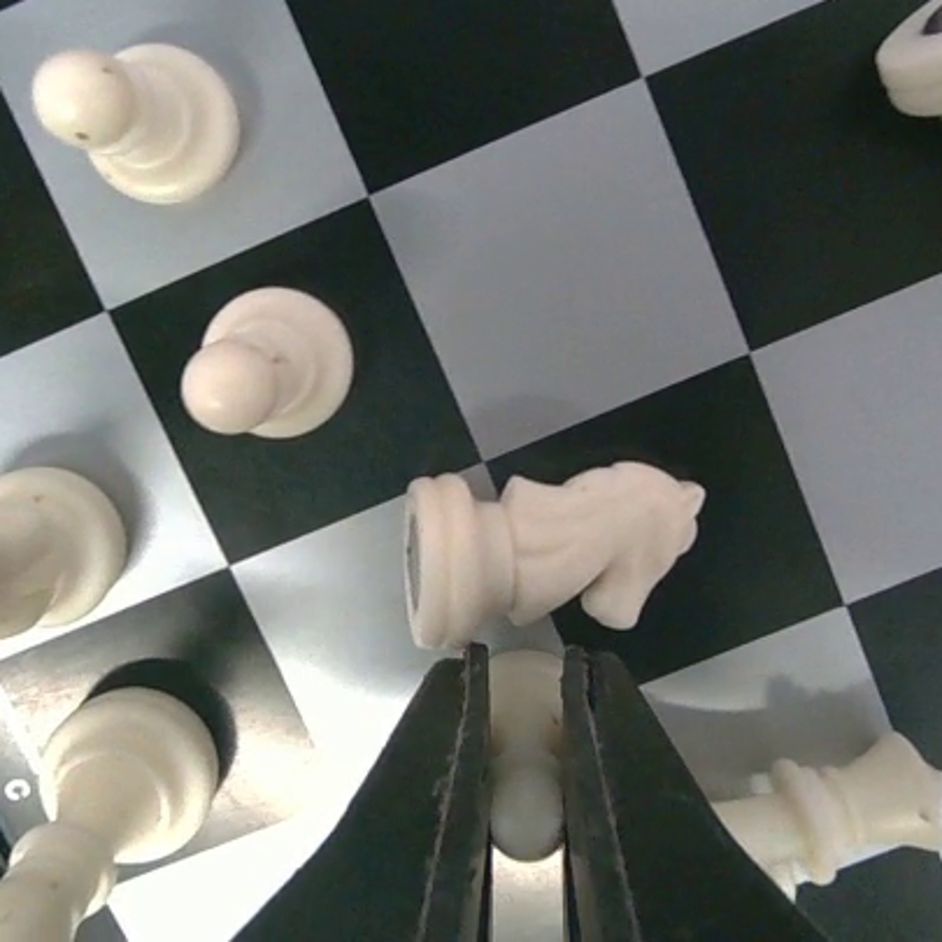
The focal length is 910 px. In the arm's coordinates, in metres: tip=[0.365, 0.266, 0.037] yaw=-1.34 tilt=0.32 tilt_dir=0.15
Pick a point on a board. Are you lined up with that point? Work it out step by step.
Board: pixel (582, 152)
Going straight down, the gripper lands at: (524, 703)
Error right in the picture ≈ 0.006 m
Error up in the picture ≈ 0.058 m
Picture right, in the arm's axes = (cos(yaw), sin(yaw)) = (cos(-1.34), sin(-1.34)) = (0.229, -0.973)
Picture up, in the arm's axes = (-sin(yaw), cos(yaw)) = (0.973, 0.229)
Move = error right × picture right + error up × picture up = 0.006 × (0.229, -0.973) + 0.058 × (0.973, 0.229) = (0.058, 0.007) m
Target = tip + move = (0.365, 0.266) + (0.058, 0.007) = (0.423, 0.273) m
Length of the move = √(0.058² + 0.007²) = 0.058 m
Lined up (within 0.02 m)? 0.058 ≥ 0.02, so no
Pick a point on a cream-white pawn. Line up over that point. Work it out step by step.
Cream-white pawn: pixel (152, 115)
Going straight down, the gripper lands at: (524, 703)
Error right in the picture ≈ -0.034 m
Error up in the picture ≈ 0.060 m
Picture right, in the arm's axes = (cos(yaw), sin(yaw)) = (cos(-1.34), sin(-1.34)) = (0.229, -0.973)
Picture up, in the arm's axes = (-sin(yaw), cos(yaw)) = (0.973, 0.229)
Move = error right × picture right + error up × picture up = -0.034 × (0.229, -0.973) + 0.060 × (0.973, 0.229) = (0.051, 0.047) m
Target = tip + move = (0.365, 0.266) + (0.051, 0.047) = (0.416, 0.313) m
Length of the move = √(0.051² + 0.047²) = 0.069 m
Lined up before the move (within 0.02 m)? 0.069 ≥ 0.02, so no
